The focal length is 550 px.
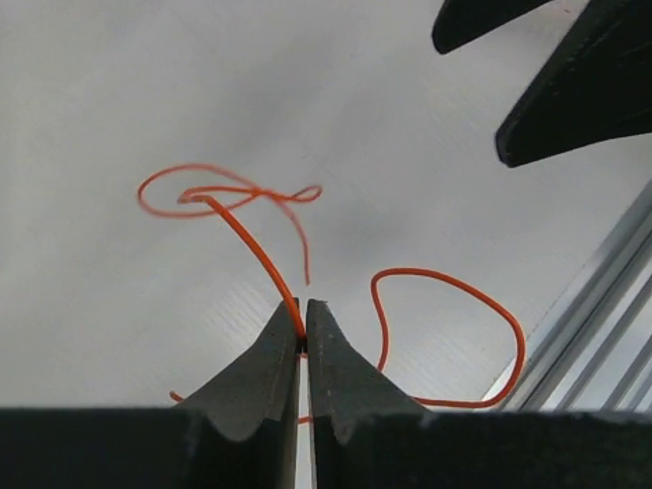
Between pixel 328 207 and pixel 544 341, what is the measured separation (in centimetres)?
20.0

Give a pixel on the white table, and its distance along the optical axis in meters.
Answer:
(141, 47), 0.408 meters

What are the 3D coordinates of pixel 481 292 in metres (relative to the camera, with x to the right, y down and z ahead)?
(0.121, 0.037, 0.428)

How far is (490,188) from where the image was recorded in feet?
1.473

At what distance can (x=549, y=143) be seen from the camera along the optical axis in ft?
0.517

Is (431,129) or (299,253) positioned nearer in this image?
(299,253)

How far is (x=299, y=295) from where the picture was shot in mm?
395

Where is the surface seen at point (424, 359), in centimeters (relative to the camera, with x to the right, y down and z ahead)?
(7.3, 8.5, 40.6)

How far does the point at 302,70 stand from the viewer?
1.421 ft

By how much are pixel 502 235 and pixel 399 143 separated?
111 millimetres

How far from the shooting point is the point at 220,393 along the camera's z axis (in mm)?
84

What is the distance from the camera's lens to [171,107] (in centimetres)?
40.3

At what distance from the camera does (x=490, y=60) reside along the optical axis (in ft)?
1.553

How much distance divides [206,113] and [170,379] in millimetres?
196

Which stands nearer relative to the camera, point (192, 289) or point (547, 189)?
point (192, 289)

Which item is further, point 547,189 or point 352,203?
point 547,189

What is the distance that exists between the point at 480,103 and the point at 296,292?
8.88 inches

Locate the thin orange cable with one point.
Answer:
(257, 193)

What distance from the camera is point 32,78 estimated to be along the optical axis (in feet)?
1.265
